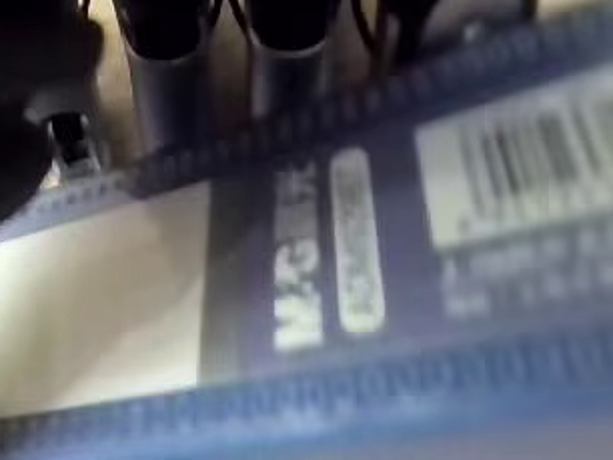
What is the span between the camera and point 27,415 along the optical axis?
0.076 meters

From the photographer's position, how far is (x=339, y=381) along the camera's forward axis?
79 millimetres

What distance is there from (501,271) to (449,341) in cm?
1.2

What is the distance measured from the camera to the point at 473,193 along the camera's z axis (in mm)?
92

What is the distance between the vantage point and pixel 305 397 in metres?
0.080

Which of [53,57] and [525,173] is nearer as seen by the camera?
[53,57]

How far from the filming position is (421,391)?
0.079 metres

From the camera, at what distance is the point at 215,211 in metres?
0.090

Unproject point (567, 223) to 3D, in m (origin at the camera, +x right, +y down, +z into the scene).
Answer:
(0.033, 0.000, 0.086)

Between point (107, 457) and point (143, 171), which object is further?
point (143, 171)

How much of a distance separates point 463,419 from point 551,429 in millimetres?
11

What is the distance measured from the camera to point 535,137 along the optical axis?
9.6 centimetres

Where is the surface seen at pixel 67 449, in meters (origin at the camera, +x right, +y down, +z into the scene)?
(-0.030, 0.028, 0.071)

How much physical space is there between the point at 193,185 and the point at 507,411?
0.176 ft

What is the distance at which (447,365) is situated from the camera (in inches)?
3.14

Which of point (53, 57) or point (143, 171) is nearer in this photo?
point (53, 57)

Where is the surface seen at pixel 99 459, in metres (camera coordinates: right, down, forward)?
(-0.026, 0.028, 0.070)

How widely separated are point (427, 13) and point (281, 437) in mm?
74

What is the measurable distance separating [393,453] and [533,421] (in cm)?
1.8

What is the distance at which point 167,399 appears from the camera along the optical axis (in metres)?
0.074
